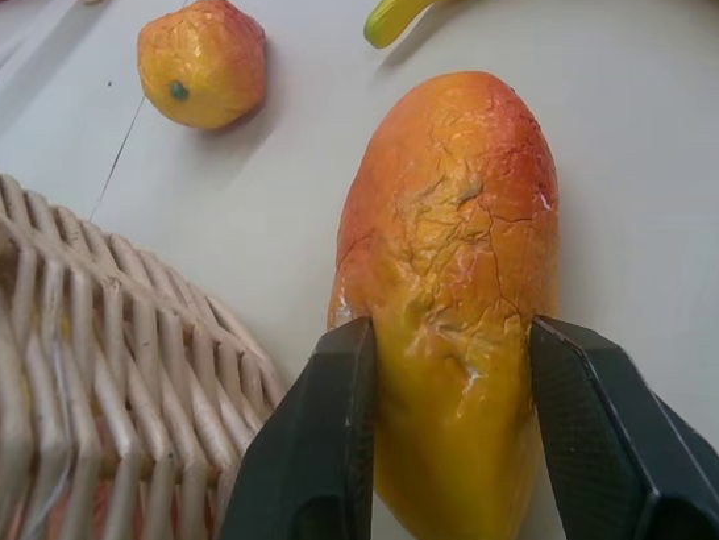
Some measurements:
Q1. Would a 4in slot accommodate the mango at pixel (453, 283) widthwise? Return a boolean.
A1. True

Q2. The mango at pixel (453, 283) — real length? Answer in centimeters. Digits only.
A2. 10.0

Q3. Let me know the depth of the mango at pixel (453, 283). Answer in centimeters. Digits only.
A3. 9.2

